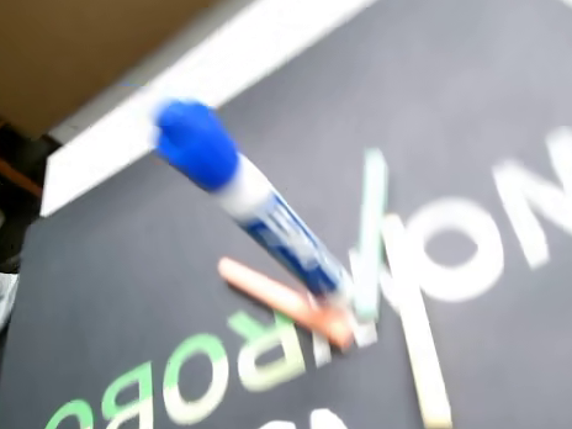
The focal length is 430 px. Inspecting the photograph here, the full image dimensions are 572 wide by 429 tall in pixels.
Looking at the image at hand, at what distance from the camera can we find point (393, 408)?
161 mm

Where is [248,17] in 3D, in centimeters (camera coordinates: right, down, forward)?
(-3.3, -17.1, 38.1)

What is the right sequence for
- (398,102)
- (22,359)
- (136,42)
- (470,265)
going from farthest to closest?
1. (136,42)
2. (22,359)
3. (398,102)
4. (470,265)

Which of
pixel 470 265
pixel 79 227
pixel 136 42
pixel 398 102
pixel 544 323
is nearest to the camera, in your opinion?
pixel 544 323

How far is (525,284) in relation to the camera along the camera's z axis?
163 millimetres

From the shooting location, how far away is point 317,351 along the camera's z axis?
0.612ft

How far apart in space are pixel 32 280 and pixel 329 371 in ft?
0.824

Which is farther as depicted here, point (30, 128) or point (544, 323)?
point (30, 128)

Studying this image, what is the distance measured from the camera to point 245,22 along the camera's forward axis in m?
0.375

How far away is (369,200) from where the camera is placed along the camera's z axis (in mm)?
205

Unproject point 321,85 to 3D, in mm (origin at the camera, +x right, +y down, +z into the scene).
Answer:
(23, -83, 280)

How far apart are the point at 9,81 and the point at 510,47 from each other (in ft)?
1.529

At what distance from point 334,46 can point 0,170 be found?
1.635m

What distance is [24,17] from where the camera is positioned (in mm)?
413

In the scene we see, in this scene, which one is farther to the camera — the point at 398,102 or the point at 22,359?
the point at 22,359

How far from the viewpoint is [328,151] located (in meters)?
0.247

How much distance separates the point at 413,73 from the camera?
0.246 metres

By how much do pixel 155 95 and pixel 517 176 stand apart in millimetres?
304

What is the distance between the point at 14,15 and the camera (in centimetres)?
40.9

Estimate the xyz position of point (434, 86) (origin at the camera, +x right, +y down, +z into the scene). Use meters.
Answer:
(0.080, -0.068, 0.233)

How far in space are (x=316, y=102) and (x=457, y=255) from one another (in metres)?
0.139

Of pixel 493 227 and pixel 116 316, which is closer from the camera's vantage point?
pixel 493 227
